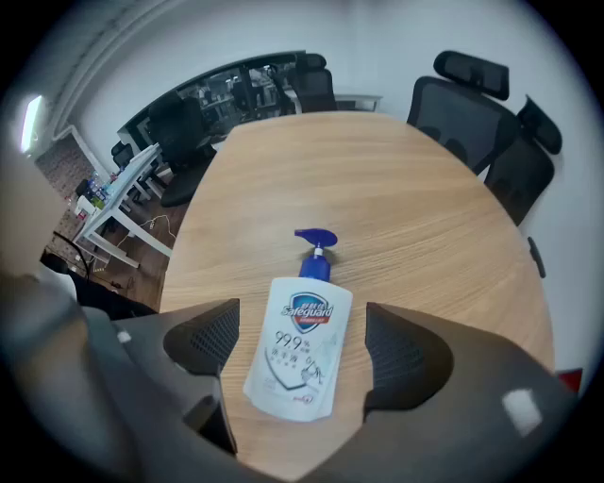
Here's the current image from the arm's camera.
What is the distance between the camera and the spot at [384, 248]? Use a full sentence.
Answer:
The spot at [384, 248] appears at a camera distance of 5.8 in.
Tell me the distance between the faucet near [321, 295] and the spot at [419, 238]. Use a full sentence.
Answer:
I don't see any faucet in this image.
Estimate the real-world distance between the blue pump near [316, 248] and the spot at [417, 269]. Use a full sentence.
Answer:
The distance separating the blue pump near [316, 248] and the spot at [417, 269] is roughly 4.4 in.
